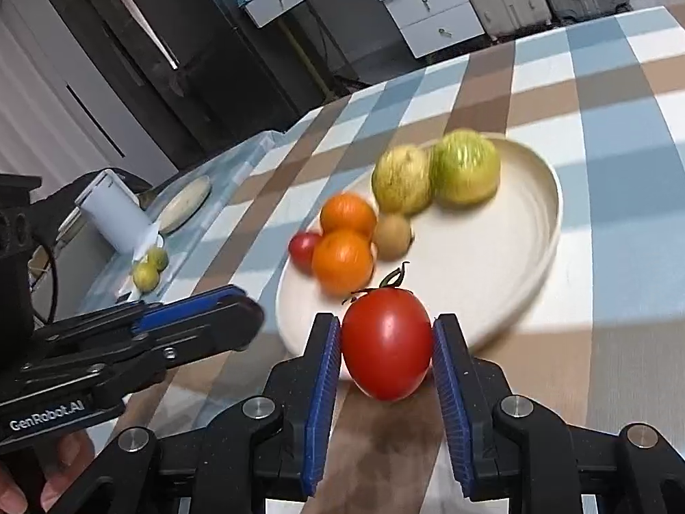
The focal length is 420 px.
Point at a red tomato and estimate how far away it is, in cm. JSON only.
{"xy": [385, 328], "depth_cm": 11.2}
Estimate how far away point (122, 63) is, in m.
2.548
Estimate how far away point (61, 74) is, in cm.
273.4
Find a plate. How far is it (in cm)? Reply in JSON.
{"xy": [476, 263], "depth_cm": 25.2}
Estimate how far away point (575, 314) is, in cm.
19.3
